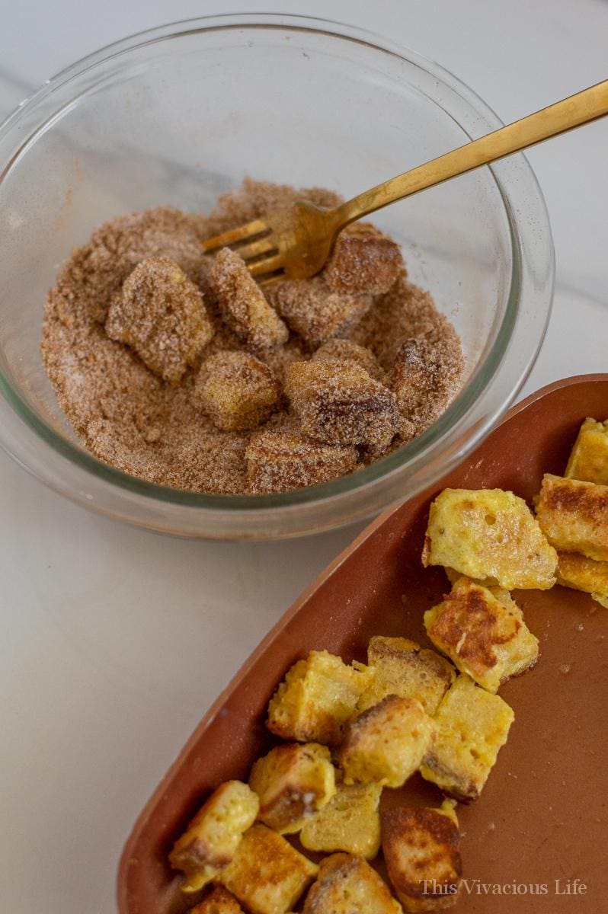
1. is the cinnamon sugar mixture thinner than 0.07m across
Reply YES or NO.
NO
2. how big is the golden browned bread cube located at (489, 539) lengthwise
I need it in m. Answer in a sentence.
It measures roughly 0.047m.
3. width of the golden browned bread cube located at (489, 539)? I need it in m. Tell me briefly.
About 0.032m.
